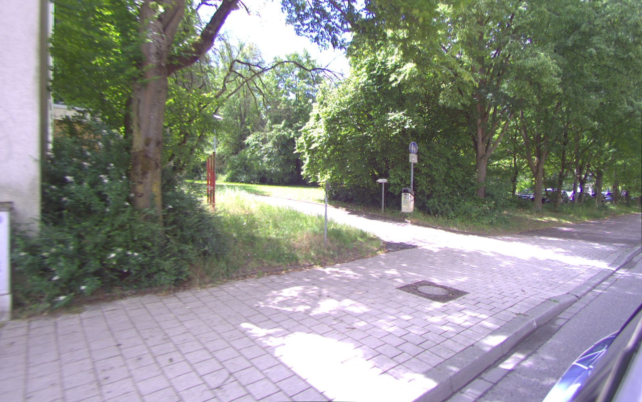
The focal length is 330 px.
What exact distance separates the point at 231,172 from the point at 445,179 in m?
35.7

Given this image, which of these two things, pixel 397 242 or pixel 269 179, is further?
pixel 269 179

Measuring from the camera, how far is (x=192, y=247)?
4.90 meters

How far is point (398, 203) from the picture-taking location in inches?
593

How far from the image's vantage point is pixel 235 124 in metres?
6.67

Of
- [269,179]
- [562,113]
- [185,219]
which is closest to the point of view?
[185,219]

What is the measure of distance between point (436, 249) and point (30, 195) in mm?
7495

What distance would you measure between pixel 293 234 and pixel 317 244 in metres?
0.82

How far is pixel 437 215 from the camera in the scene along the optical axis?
13.0m

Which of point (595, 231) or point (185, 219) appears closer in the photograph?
point (185, 219)

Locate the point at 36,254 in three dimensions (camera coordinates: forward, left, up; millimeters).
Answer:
(3501, 2955, -582)

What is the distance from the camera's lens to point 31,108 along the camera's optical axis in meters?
3.62

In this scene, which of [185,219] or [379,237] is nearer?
[185,219]

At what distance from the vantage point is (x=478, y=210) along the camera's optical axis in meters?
13.9

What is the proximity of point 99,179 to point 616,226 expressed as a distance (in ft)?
66.1

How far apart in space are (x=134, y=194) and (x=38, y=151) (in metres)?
1.16

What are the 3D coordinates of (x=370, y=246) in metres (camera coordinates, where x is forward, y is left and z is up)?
(7.36, -1.21, -1.05)

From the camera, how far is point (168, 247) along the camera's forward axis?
4.82 m

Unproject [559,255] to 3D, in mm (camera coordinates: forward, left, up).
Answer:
(8227, -6012, -1375)

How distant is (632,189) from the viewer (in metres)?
37.6

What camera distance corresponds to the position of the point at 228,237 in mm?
5568

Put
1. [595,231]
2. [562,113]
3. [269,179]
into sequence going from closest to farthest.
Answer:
1. [595,231]
2. [562,113]
3. [269,179]

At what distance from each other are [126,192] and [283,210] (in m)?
5.01
